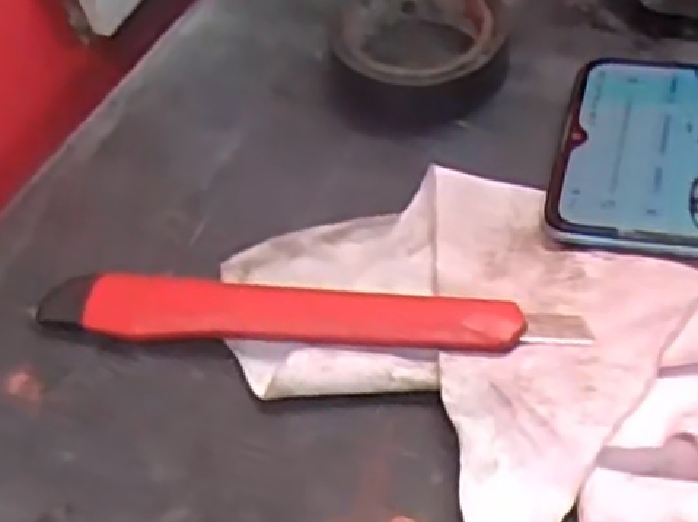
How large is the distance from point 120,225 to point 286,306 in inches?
2.46

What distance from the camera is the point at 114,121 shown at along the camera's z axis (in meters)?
0.326

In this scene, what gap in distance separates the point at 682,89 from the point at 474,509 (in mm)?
148

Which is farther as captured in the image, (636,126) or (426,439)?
(636,126)

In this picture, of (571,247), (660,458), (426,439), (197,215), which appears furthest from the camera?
(197,215)

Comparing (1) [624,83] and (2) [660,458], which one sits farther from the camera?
(1) [624,83]

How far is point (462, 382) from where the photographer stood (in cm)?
24.8

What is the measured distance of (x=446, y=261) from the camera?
278 millimetres

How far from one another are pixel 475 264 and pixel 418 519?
0.243 ft

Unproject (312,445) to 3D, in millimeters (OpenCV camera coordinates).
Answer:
(-9, 46, 251)

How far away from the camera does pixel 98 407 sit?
0.268 metres

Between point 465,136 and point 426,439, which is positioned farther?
point 465,136

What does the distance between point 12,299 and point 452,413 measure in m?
0.128

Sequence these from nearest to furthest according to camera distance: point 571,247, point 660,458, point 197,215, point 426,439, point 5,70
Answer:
point 660,458 < point 426,439 < point 571,247 < point 197,215 < point 5,70

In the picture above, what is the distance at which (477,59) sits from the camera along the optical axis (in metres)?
0.309

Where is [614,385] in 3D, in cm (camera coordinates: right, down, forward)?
(6.4, 3.0, 23.9)

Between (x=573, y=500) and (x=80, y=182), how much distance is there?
174mm

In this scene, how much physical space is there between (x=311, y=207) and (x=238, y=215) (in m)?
0.021

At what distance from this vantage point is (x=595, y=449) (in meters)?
0.228

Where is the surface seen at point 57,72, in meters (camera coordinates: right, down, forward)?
(-0.096, -0.062, 0.359)

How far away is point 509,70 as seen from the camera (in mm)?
324

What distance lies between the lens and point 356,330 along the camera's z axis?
260 mm

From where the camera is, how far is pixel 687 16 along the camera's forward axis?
1.042 ft
